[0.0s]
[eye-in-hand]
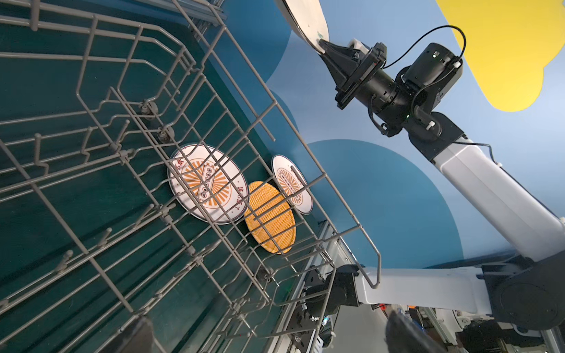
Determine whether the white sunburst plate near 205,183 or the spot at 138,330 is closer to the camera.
the spot at 138,330
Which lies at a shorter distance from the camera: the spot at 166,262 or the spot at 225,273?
the spot at 166,262
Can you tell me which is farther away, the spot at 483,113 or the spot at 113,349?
the spot at 483,113
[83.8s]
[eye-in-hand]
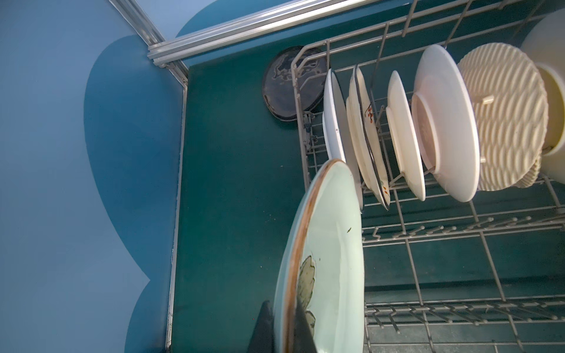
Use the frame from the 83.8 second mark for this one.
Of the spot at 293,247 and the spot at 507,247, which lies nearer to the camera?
the spot at 293,247
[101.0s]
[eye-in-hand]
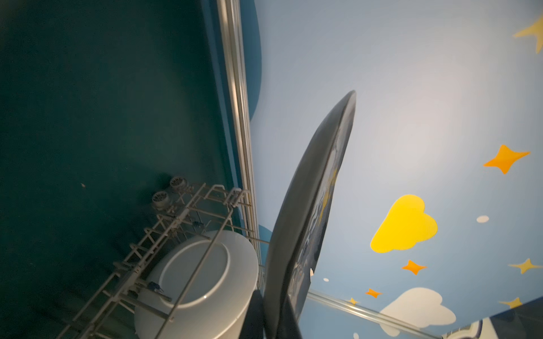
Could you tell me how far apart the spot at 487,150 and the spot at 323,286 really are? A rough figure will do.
77 centimeters
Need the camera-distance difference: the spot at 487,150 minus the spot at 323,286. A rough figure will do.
-56 centimeters
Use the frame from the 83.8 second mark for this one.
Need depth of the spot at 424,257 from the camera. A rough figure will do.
35 centimeters
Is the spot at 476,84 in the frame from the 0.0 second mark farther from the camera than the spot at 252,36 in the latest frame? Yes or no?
yes
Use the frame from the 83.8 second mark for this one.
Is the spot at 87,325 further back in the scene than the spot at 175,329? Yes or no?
no
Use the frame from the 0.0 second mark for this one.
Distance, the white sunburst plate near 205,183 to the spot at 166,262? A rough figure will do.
15 centimeters
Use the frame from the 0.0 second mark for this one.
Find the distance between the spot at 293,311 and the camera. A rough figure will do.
48 centimeters
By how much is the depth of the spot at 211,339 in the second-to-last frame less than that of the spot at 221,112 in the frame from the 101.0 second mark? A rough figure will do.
8 centimeters
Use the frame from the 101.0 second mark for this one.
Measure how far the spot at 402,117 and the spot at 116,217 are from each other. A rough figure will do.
53 centimeters
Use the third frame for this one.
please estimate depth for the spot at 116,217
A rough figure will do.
29 centimeters
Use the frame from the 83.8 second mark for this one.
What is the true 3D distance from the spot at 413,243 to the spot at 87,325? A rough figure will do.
57 centimeters
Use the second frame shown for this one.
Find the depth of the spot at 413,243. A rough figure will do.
36 centimeters
